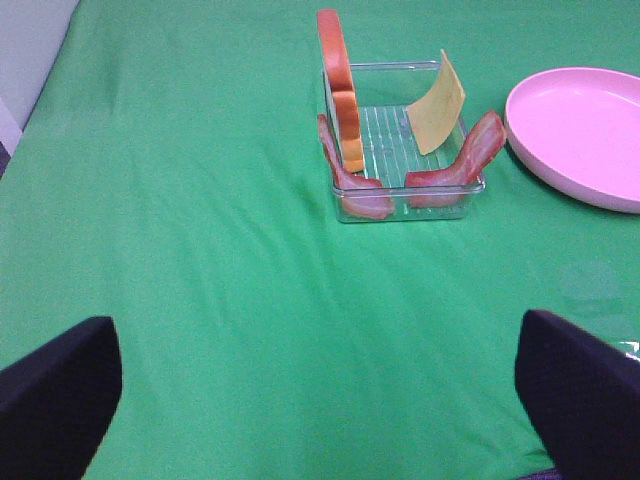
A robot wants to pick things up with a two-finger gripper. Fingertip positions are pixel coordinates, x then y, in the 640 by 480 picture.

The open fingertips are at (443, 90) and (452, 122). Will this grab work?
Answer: No

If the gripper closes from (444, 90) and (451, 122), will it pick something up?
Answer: No

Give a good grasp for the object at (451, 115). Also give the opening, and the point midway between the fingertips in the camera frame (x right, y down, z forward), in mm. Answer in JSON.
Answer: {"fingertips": [[415, 93], [476, 107]], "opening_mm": 63, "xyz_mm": [132, -122, 514]}

